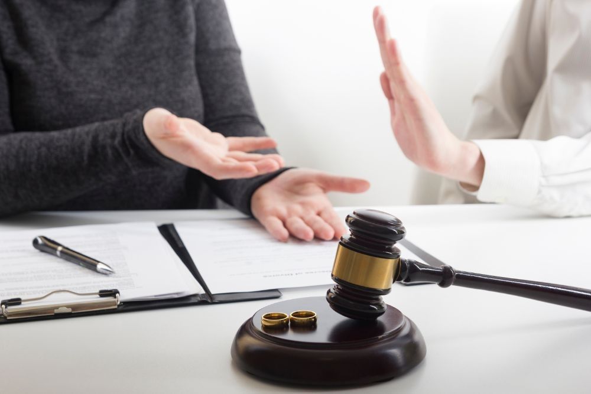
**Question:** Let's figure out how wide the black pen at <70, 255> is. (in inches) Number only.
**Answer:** 0.4

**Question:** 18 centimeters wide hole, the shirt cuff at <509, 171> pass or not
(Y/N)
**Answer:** Y

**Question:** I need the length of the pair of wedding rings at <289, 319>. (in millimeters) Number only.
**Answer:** 38

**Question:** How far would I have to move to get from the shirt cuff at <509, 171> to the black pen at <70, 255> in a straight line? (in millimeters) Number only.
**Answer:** 501

